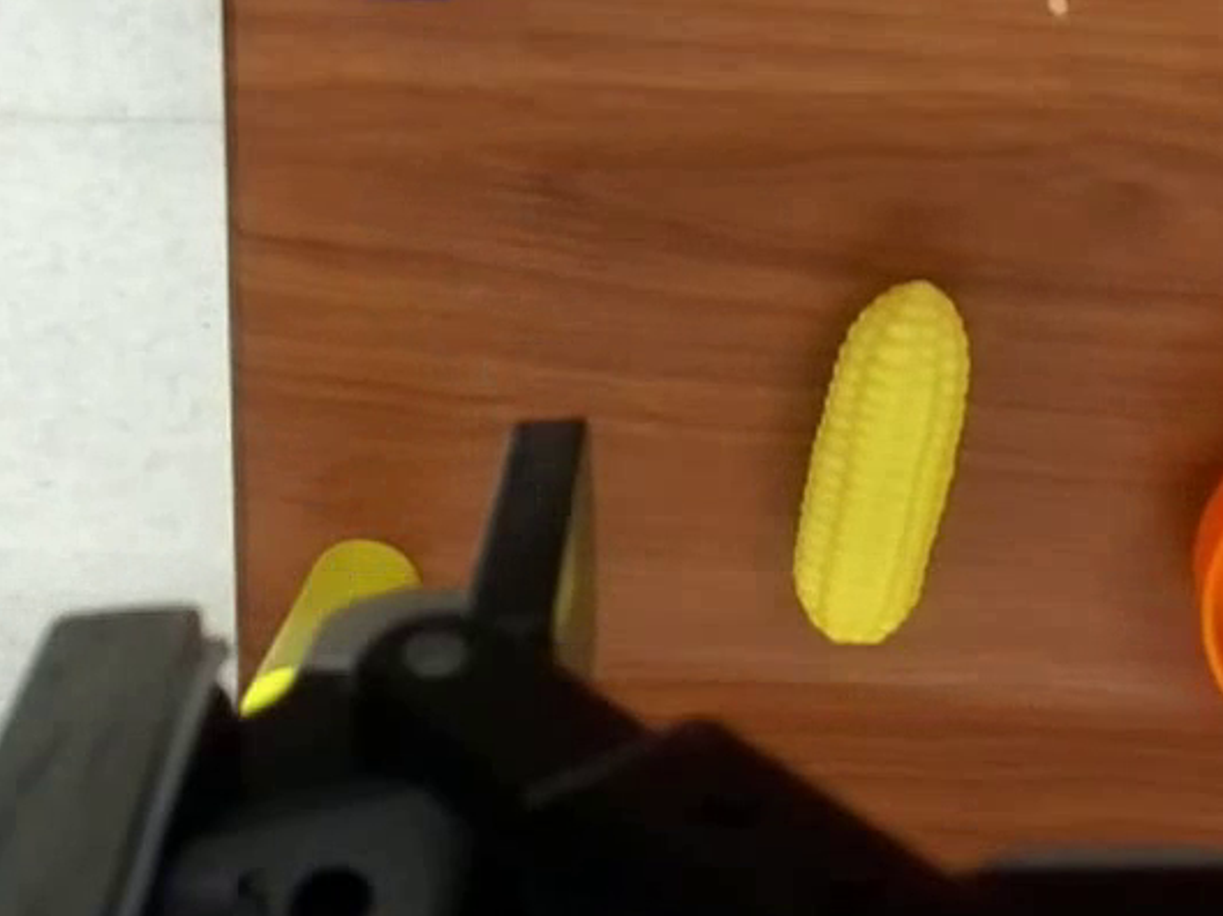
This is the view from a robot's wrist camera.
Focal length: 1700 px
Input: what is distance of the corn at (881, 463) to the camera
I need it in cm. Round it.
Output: 39 centimeters.
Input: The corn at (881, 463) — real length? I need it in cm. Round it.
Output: 9 centimeters.
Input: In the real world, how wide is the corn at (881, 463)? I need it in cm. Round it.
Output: 3 centimeters.
